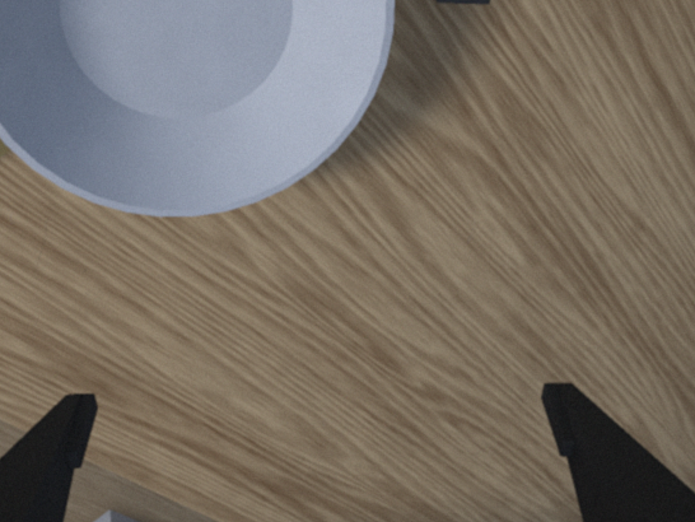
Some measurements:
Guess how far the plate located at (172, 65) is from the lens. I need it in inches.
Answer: about 11.0 in
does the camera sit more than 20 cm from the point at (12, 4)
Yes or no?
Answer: yes
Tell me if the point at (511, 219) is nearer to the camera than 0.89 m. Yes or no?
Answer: yes
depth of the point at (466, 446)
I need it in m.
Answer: about 0.479 m
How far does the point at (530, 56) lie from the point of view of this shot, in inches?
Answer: about 12.8 in
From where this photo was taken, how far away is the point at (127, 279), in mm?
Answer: about 339 mm
